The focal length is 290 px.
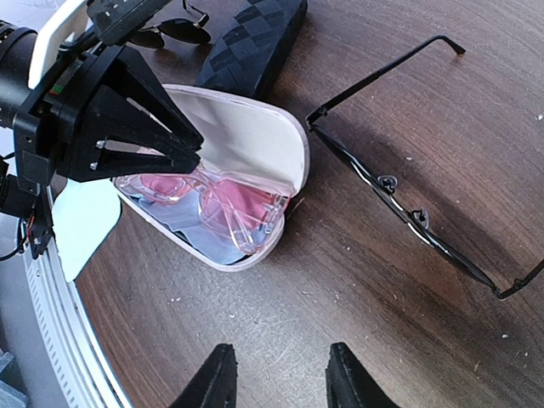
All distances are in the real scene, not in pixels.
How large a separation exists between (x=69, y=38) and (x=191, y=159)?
99 millimetres

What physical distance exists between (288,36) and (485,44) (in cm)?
16.9

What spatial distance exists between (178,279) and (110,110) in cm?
14.6

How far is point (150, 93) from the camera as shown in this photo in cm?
14.8

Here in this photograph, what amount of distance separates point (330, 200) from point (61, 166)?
0.549ft

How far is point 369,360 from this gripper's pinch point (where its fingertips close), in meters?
0.09

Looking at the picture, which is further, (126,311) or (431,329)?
(126,311)

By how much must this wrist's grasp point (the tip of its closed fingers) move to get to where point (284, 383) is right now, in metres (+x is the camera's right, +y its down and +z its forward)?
(0.004, 0.066, 0.073)

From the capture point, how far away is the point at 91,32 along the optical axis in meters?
0.11

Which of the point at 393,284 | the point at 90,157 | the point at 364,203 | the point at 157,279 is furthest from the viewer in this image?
the point at 157,279

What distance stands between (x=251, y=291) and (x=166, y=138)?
11.5 centimetres

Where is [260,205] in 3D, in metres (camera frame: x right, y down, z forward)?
(-0.010, 0.002, 0.181)

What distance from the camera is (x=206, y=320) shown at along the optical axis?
19.9cm

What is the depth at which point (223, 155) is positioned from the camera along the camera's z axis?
0.667ft

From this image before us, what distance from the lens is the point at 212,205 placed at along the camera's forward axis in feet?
0.63

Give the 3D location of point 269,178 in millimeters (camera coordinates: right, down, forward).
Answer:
(-4, -15, 187)

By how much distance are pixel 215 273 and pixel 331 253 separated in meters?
0.09

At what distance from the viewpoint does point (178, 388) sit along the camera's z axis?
19.2cm

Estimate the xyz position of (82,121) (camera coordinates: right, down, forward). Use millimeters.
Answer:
(-92, -38, 111)

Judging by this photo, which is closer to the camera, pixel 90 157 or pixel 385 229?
pixel 90 157

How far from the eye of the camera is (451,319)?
5.46 inches

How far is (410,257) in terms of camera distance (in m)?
0.16

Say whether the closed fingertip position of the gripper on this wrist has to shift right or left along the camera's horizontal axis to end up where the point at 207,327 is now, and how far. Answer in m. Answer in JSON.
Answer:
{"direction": "left", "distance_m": 0.053}

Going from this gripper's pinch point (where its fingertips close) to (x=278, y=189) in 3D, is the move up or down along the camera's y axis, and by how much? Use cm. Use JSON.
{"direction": "up", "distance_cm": 6.2}

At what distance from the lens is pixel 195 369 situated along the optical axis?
7.54 inches

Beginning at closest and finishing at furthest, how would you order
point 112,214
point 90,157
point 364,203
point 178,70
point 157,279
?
point 90,157
point 364,203
point 157,279
point 112,214
point 178,70
